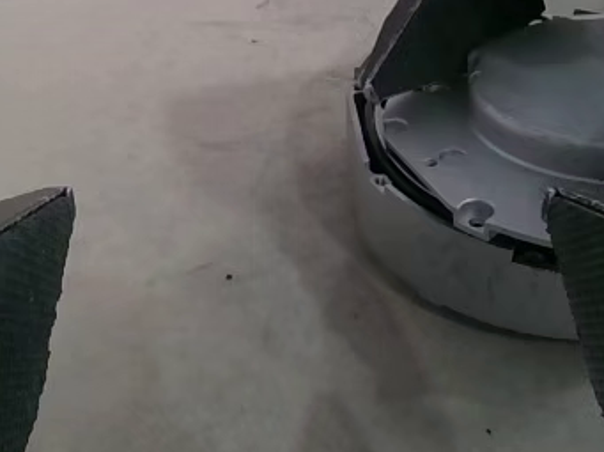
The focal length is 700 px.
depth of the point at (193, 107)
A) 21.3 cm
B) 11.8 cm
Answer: A) 21.3 cm
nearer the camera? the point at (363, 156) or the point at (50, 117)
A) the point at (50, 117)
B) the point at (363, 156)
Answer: B) the point at (363, 156)
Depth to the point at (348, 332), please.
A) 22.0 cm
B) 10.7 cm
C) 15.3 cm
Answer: C) 15.3 cm
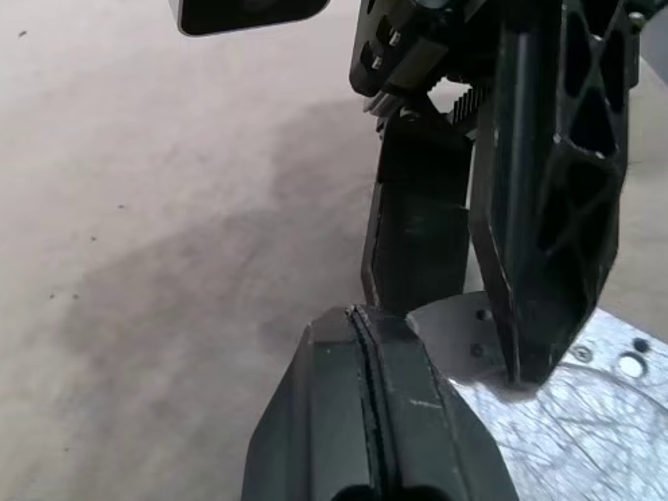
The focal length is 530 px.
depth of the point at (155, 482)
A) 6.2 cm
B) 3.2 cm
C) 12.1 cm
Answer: C) 12.1 cm
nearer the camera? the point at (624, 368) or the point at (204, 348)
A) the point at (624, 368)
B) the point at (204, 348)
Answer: A) the point at (624, 368)
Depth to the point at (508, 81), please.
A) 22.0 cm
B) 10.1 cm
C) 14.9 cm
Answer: B) 10.1 cm
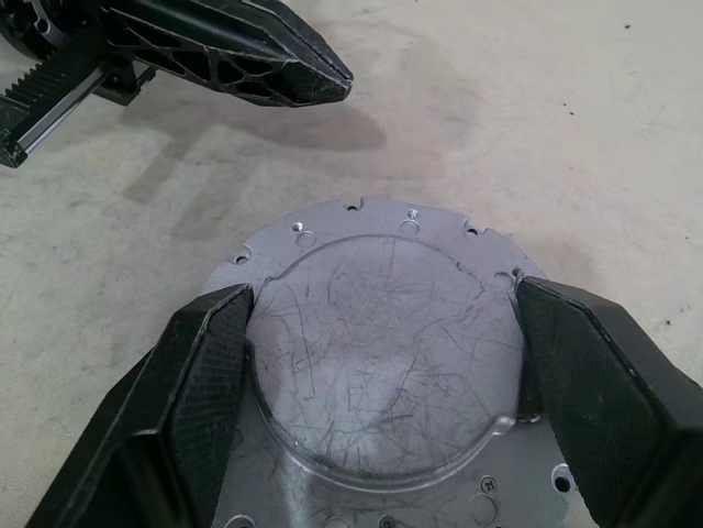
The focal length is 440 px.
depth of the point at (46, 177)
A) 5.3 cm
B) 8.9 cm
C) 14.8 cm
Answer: C) 14.8 cm
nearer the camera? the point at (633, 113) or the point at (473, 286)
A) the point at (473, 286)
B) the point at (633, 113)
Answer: A) the point at (473, 286)
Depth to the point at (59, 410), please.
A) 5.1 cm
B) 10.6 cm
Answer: B) 10.6 cm
